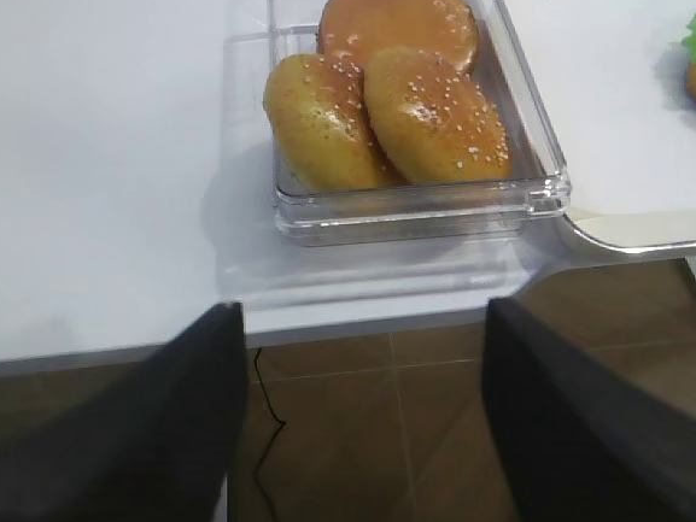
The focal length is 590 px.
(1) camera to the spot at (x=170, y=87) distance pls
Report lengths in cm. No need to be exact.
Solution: 36
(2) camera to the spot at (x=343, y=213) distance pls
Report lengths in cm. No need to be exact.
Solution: 26
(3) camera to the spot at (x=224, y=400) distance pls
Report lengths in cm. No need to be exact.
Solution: 11
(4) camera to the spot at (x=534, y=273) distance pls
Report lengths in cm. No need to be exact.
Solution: 30
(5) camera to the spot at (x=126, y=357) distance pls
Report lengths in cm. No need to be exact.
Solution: 28
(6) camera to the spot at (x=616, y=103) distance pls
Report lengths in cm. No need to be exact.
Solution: 36
